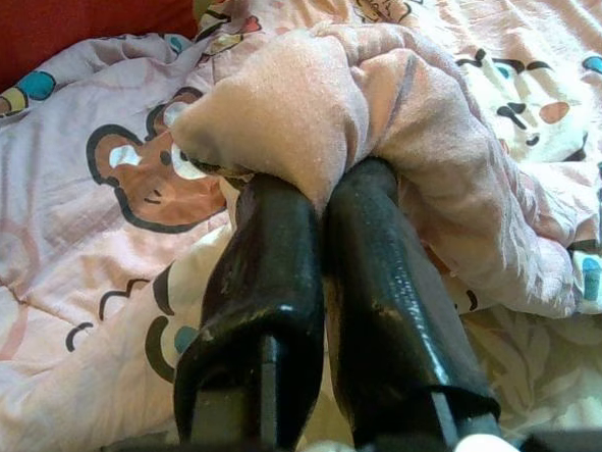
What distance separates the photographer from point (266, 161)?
0.076 metres

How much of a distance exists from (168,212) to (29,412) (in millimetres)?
203

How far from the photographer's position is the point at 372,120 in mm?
87

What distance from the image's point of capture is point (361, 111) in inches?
3.18

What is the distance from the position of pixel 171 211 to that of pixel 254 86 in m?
0.352

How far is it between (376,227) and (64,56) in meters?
0.546

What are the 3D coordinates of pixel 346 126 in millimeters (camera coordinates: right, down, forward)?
(8, -19, 76)

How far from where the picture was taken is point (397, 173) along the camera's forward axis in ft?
0.322

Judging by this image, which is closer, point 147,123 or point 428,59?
point 428,59

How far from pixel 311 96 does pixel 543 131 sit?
43.3 centimetres

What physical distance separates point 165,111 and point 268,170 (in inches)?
17.86

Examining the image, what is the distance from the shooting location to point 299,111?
7.3 centimetres

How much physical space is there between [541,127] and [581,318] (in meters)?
0.199

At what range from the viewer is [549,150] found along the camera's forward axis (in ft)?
1.340

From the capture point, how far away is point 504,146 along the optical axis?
414 millimetres

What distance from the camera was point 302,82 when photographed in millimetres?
75

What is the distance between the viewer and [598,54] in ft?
1.614

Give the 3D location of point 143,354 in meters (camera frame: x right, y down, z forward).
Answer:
(-0.105, 0.085, 0.275)

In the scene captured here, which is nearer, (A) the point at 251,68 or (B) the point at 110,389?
(A) the point at 251,68

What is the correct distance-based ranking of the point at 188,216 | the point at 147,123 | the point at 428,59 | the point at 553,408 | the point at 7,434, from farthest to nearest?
the point at 147,123 > the point at 188,216 > the point at 553,408 > the point at 7,434 > the point at 428,59

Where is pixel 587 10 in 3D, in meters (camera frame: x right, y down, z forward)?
(0.378, -0.284, 0.535)

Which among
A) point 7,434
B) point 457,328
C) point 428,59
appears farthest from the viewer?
point 7,434

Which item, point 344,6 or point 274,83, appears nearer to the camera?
point 274,83
